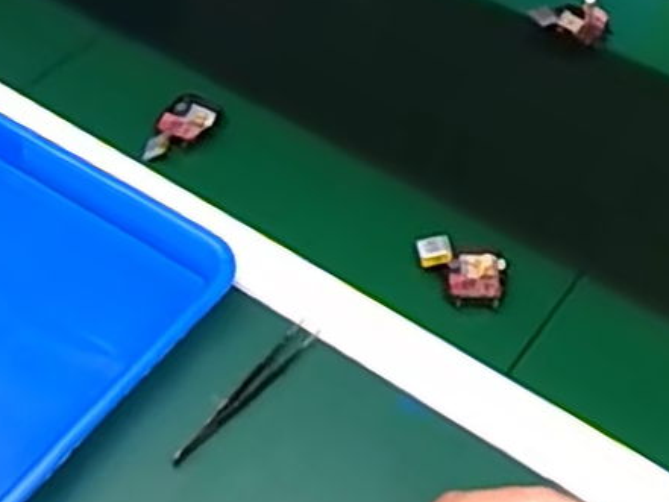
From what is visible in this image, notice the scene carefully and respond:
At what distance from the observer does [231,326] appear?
1.879 ft

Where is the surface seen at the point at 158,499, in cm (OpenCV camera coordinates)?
(-9.3, 13.1, 52.9)

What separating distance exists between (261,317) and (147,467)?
0.353ft

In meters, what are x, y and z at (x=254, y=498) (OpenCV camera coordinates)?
(-0.044, 0.136, 0.550)

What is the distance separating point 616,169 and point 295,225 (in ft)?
2.694

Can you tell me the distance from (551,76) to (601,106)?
87 millimetres

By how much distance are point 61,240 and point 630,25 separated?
0.502 meters

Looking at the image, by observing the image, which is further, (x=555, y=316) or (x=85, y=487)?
(x=555, y=316)

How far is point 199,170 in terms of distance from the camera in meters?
0.673

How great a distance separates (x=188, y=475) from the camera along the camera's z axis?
53.8 cm

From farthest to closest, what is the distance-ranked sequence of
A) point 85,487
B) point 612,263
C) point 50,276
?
point 612,263 > point 50,276 > point 85,487

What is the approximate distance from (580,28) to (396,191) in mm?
182

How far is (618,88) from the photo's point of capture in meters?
1.330

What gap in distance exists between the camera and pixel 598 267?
137.7cm

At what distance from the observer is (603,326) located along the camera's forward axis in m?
0.610

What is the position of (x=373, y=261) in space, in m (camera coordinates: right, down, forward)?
(0.025, 0.007, 0.640)

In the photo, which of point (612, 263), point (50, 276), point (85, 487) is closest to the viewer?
point (85, 487)

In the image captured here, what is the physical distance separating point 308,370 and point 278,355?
2.0 cm

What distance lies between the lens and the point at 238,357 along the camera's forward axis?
56.5 cm

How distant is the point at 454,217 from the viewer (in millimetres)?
760

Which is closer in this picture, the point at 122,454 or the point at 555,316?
the point at 122,454

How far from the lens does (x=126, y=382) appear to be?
54.0cm
